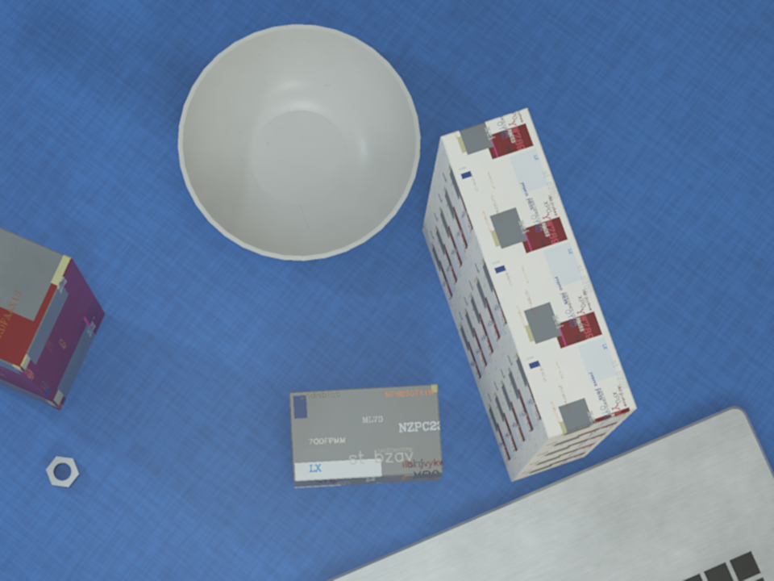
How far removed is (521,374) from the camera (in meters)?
1.313

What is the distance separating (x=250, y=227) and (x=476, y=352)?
7.19 inches

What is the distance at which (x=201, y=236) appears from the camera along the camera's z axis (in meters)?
1.578

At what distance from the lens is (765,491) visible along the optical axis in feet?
5.070

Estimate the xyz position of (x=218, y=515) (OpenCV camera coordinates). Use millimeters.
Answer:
(-113, 151, 1546)

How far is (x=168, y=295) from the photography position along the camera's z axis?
157.1 centimetres

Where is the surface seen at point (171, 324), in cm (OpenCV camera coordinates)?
(-14.7, 2.3, 156.7)

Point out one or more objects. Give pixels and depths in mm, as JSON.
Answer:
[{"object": "nut", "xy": [56, 465], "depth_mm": 1539}]

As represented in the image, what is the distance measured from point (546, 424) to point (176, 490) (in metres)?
0.353

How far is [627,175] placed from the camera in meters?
1.593

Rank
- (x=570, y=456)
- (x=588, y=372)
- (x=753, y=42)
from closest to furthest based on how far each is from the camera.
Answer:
1. (x=588, y=372)
2. (x=570, y=456)
3. (x=753, y=42)

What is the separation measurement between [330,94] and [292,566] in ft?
1.067

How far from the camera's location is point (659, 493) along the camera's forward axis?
154.3 centimetres

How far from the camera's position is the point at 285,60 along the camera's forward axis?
5.169 ft

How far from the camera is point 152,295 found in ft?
5.152

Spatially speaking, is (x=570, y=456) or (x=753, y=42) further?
(x=753, y=42)

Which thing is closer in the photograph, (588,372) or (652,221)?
(588,372)

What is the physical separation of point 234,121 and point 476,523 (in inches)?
12.65
